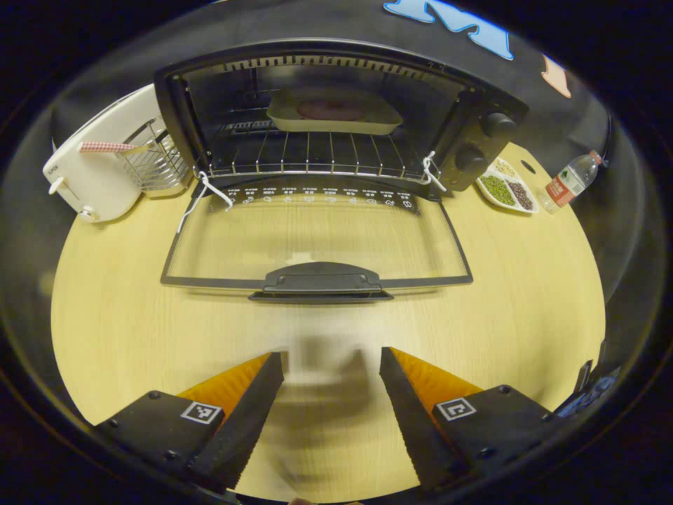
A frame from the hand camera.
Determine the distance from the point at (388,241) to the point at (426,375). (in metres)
Around 0.154 m.
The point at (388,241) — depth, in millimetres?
Maybe 225 mm.
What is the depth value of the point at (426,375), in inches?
3.9 in.
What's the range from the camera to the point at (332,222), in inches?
Looks like 9.0 in.
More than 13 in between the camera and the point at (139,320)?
no
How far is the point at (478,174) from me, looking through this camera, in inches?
About 8.4 in from the camera.
